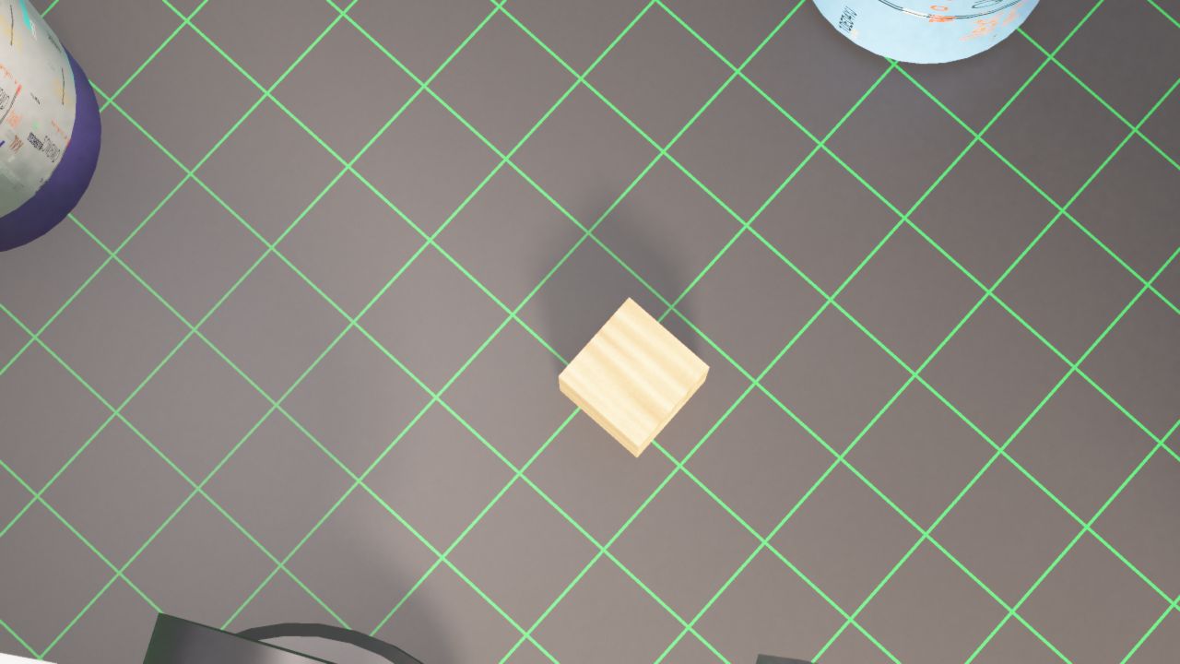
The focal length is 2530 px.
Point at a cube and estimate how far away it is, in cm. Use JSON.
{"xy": [632, 377], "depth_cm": 75.2}
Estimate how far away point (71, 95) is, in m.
0.75
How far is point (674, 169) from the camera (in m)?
0.79
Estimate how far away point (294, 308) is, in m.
0.79
